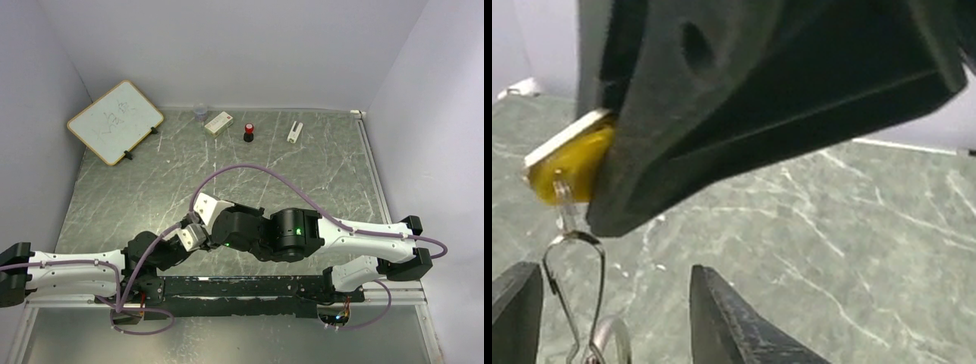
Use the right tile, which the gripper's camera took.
Q1. Tell me the distance between the camera and the point at column 945, row 109. In mm, please. Roughly is fine.
A1. 733

Q2. Is the point at column 550, row 179 more in the foreground than the point at column 732, row 32?
A2. No.

Q3. Which of the point at column 609, row 265 and the point at column 718, row 89 is the camera farther from?
A3. point at column 609, row 265

Q4. The point at column 876, row 198 is it farther from camera than the point at column 731, row 338?
A4. Yes.

Q5. dist the point at column 718, row 89 to the point at column 550, row 179 (mm)? Roughly is fine.
A5. 48

